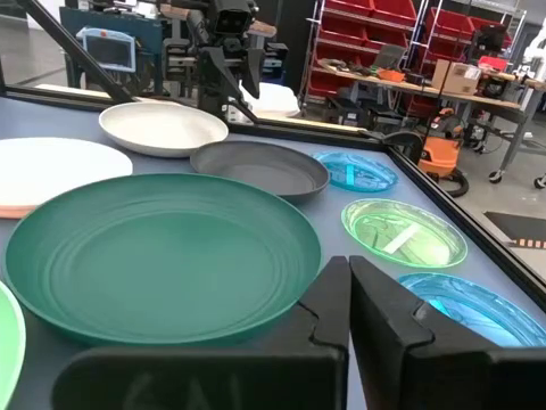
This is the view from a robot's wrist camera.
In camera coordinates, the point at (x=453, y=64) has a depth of 10 ft.
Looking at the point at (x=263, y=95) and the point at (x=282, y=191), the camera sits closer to the point at (x=282, y=191).
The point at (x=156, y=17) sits 8 ft from the camera.
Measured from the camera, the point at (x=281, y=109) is 8 ft away.
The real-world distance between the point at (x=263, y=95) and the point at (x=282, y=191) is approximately 7 ft.
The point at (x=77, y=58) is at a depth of 2 ft.
